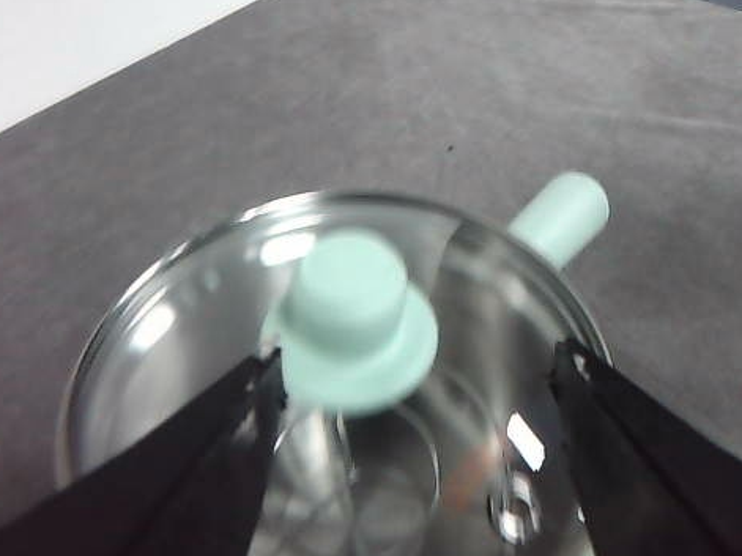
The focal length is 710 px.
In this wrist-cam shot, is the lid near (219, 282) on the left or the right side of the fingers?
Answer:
Hmm, left.
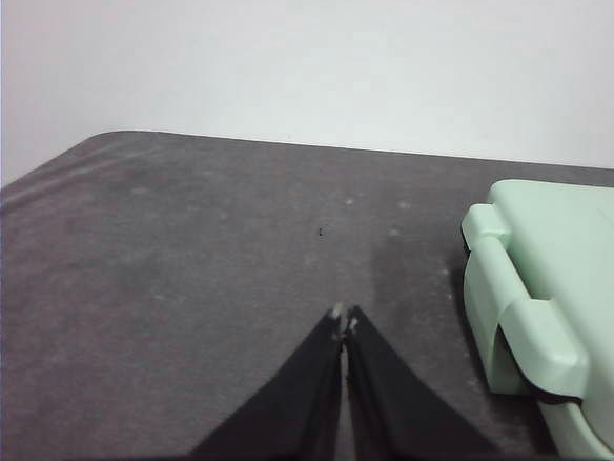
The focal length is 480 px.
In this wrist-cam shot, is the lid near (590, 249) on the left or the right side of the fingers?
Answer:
Hmm, right.
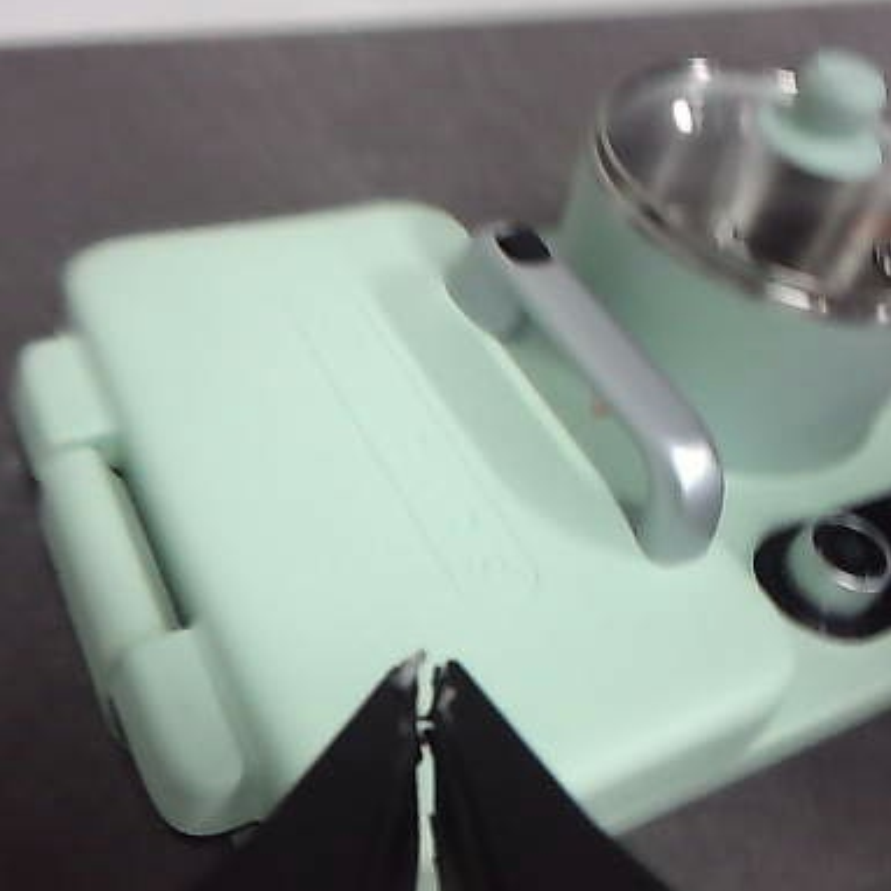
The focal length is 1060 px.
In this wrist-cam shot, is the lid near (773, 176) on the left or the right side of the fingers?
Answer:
Hmm, right.
